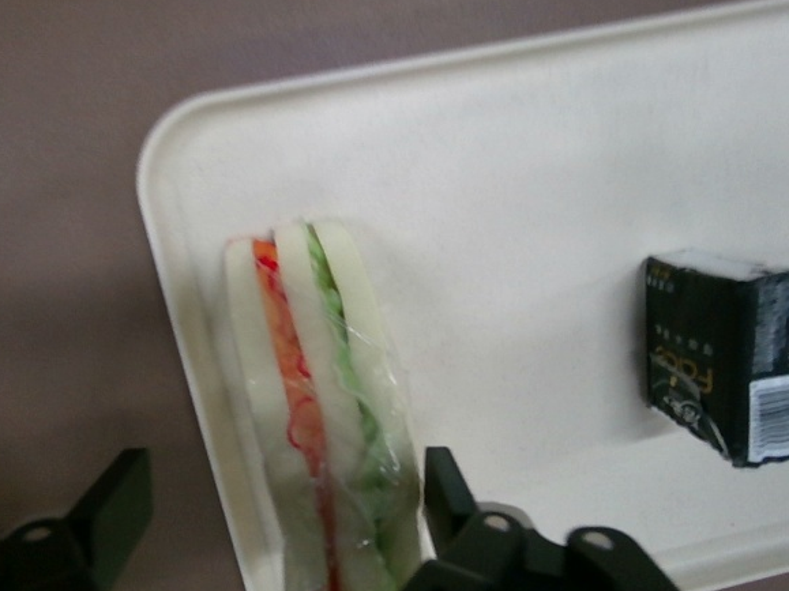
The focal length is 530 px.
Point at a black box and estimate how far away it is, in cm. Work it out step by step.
Location: (717, 311)
Endpoints: (716, 256), (716, 447)
Apparent span = 447 - 256 = 191 px
Physical span: about 7.4 cm
Distance from the camera = focal length * physical span / apparent span = 530 * 7.4 / 191 = 20.5 cm
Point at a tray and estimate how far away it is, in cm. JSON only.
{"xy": [506, 180], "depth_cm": 21.9}
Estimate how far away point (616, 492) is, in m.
0.256
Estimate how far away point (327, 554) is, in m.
0.154
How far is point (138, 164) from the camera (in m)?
0.204
